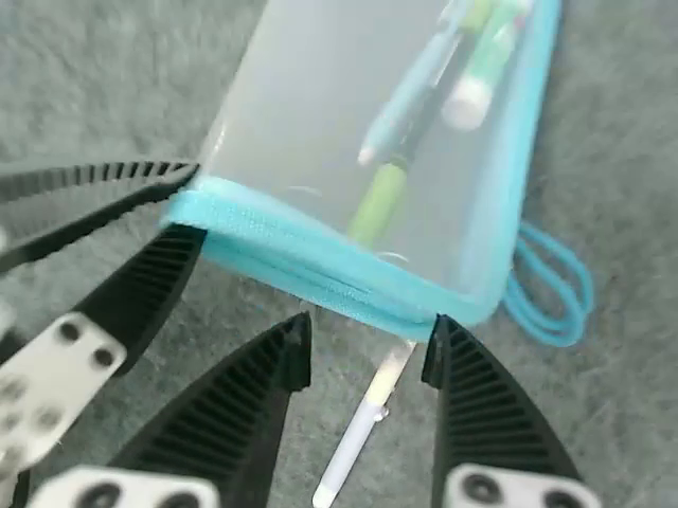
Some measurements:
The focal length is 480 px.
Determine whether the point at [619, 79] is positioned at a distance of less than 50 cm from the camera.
Yep.
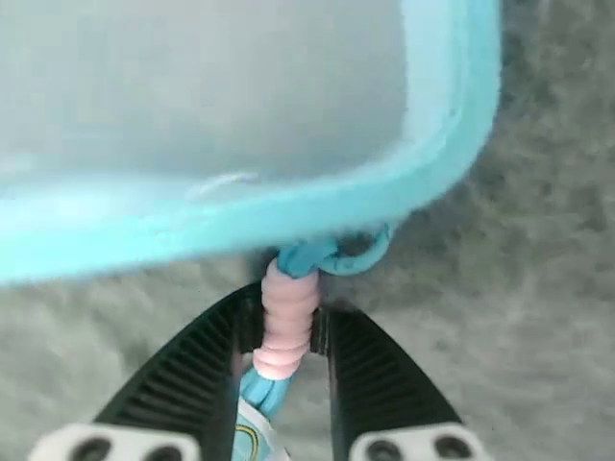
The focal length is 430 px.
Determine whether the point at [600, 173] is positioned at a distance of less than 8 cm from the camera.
Nope.
